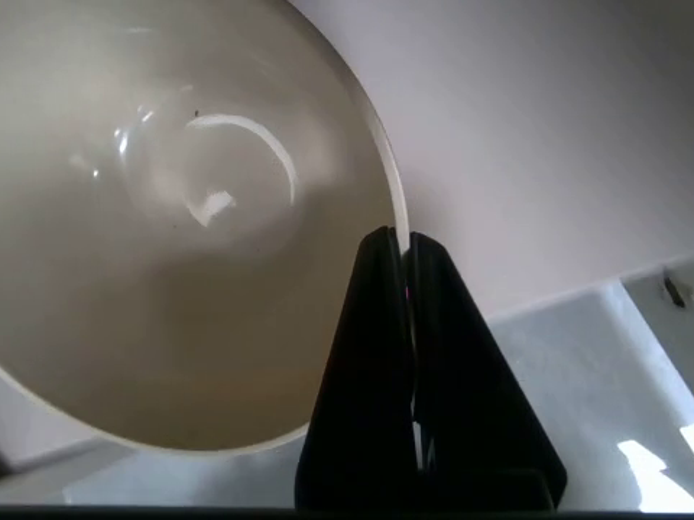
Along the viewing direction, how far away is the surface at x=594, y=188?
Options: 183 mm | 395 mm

183 mm

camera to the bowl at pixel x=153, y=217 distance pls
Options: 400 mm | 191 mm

191 mm

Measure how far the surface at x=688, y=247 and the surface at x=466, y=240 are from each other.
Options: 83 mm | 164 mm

83 mm

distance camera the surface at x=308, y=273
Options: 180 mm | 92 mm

180 mm

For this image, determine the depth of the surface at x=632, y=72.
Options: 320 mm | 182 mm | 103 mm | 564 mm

182 mm

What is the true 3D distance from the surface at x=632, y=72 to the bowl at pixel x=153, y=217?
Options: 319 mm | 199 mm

199 mm

